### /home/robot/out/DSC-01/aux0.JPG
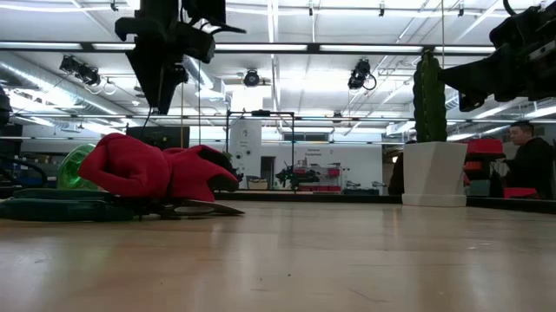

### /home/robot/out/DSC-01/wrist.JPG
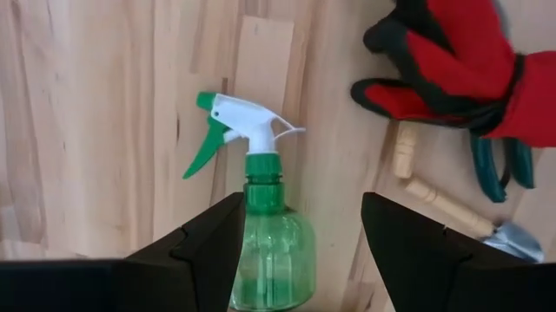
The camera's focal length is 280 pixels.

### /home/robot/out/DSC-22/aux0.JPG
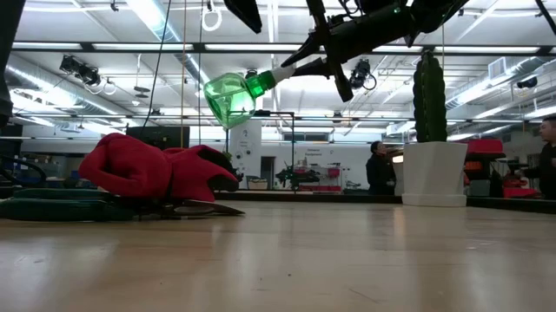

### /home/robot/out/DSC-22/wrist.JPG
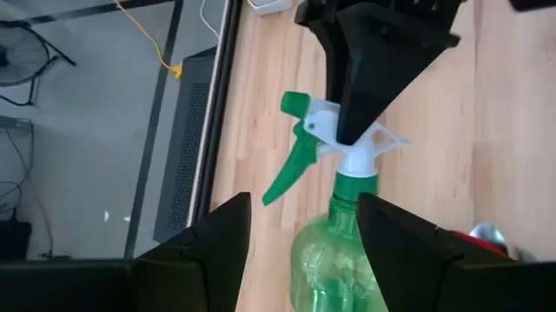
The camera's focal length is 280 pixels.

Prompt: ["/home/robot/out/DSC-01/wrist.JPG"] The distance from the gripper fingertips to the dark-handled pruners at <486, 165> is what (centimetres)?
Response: I'd put it at 20.7 centimeters.

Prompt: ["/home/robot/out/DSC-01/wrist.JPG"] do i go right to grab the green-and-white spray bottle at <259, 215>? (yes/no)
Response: no

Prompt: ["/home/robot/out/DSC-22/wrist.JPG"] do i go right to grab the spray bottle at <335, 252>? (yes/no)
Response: yes

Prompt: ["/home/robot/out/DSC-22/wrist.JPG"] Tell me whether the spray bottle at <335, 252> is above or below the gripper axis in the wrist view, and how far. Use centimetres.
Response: Jog 6.8 centimeters down.

